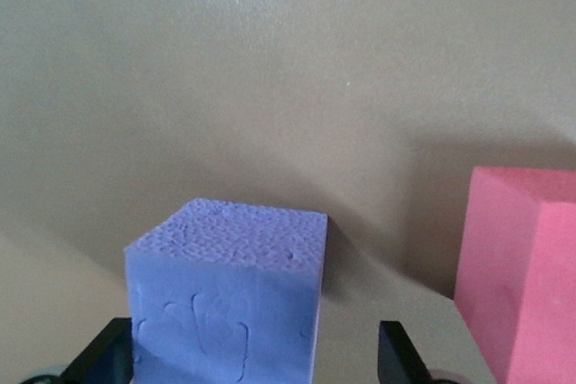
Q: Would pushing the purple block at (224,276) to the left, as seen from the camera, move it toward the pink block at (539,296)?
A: No.
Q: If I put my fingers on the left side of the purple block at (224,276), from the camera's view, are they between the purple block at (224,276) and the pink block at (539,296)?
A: No.
